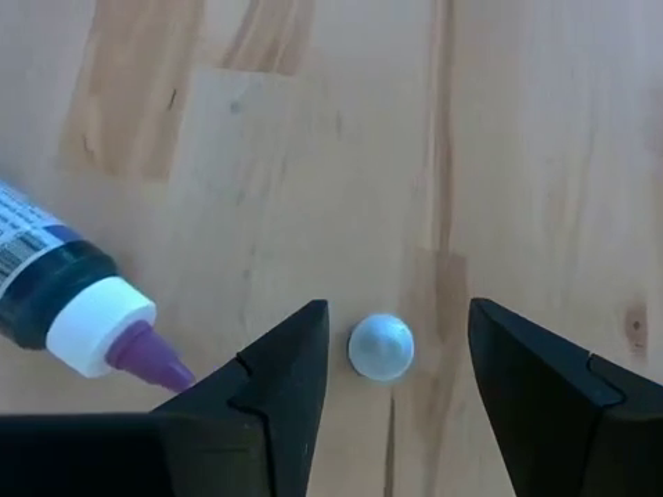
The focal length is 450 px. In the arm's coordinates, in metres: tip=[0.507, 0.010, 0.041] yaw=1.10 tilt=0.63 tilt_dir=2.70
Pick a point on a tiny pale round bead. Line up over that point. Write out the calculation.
Tiny pale round bead: at (379, 345)
Going straight down, the gripper lands at: (400, 336)
Error right in the image ≈ -0.007 m
Error up in the image ≈ -0.002 m
Image right, in the arm's axes = (cos(yaw), sin(yaw)) = (cos(1.10), sin(1.10)) = (0.454, 0.891)
Image up, in the arm's axes = (-sin(yaw), cos(yaw)) = (-0.891, 0.454)
Move = error right × image right + error up × image up = -0.007 × (0.454, 0.891) + (-0.002) × (-0.891, 0.454) = (-0.001, -0.007) m
New position = tip + move = (0.507, 0.010) + (-0.001, -0.007) = (0.506, 0.003) m
Length of the move = √((-0.001)² + (-0.007)²) = 0.007 m
Lined up before the move (within 0.02 m)? 0.007 < 0.02, so yes
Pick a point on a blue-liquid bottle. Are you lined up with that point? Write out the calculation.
Blue-liquid bottle: at (21, 277)
Going straight down, the gripper lands at: (400, 336)
Error right in the image ≈ -0.104 m
Error up in the image ≈ 0.013 m
Image right, in the arm's axes = (cos(yaw), sin(yaw)) = (cos(1.10), sin(1.10)) = (0.454, 0.891)
Image up, in the arm's axes = (-sin(yaw), cos(yaw)) = (-0.891, 0.454)
Move = error right × image right + error up × image up = -0.104 × (0.454, 0.891) + 0.013 × (-0.891, 0.454) = (-0.059, -0.087) m
New position = tip + move = (0.507, 0.010) + (-0.059, -0.087) = (0.448, -0.077) m
Length of the move = √((-0.059)² + (-0.087)²) = 0.105 m
Lined up (within 0.02 m)? 0.105 ≥ 0.02, so no
